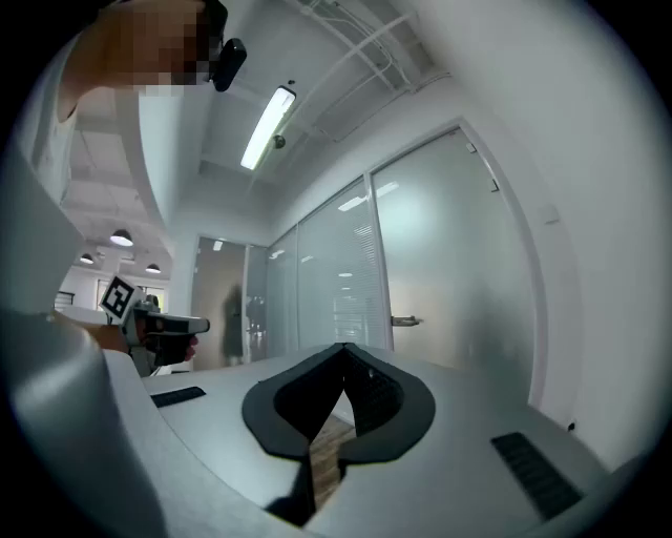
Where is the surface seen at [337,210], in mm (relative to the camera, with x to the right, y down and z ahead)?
(-6, -597, 1628)

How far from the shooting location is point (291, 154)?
2.37 m

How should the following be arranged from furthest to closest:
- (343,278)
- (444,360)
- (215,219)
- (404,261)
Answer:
(215,219) > (343,278) > (404,261) > (444,360)

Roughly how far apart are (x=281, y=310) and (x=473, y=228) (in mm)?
2379

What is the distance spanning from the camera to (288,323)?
82.05 inches

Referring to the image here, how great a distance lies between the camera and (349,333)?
1314mm

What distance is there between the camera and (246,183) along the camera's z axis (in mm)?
2834

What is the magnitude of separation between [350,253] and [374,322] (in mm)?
627

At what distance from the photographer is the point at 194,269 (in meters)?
2.07

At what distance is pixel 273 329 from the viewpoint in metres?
2.42

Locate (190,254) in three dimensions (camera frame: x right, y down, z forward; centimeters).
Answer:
(-242.8, -19.8, 204.5)

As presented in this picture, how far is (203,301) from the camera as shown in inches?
81.99

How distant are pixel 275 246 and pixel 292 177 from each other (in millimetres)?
1330

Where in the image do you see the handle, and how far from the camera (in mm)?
(406, 322), 977 mm

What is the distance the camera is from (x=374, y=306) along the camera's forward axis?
1167mm

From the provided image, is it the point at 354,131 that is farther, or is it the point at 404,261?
the point at 354,131

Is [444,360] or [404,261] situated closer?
[444,360]

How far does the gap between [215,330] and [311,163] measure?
10.170 feet
